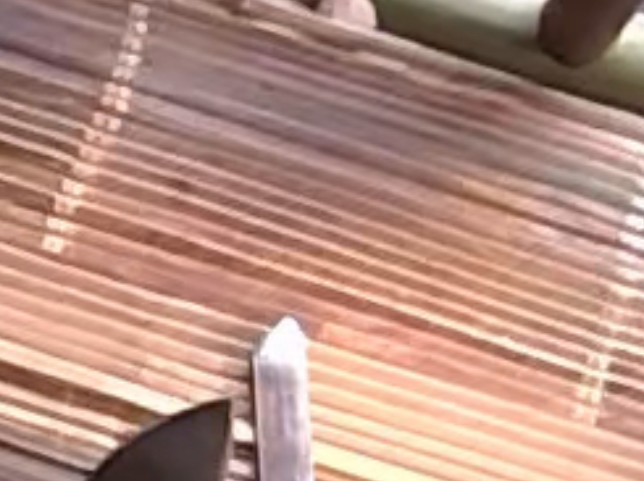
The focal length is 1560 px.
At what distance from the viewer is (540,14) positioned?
111.3 centimetres

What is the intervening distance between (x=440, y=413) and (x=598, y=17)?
11.32 inches

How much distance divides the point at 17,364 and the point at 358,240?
0.243m

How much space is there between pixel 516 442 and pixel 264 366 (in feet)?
0.573

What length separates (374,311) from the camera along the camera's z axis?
1045 millimetres

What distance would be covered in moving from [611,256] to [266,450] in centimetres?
27.6

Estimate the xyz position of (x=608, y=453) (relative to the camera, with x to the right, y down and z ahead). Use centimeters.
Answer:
(18.9, 14.1, 104.3)

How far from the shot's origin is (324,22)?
43.79 inches

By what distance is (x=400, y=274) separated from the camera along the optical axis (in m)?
1.056

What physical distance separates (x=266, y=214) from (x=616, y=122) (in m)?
0.257

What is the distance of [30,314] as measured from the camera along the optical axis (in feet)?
3.312

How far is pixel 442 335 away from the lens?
41.33 inches

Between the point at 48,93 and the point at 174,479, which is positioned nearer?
the point at 174,479

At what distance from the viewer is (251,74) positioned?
108.6cm

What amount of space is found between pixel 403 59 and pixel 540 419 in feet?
0.882

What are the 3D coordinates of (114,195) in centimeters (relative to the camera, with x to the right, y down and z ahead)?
(-13.9, -3.0, 104.2)

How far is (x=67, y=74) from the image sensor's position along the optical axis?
106.3 cm

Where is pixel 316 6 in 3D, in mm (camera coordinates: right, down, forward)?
(-5, -165, 1123)

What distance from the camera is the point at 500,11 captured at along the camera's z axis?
3.688 feet

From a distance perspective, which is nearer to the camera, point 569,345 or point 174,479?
point 174,479
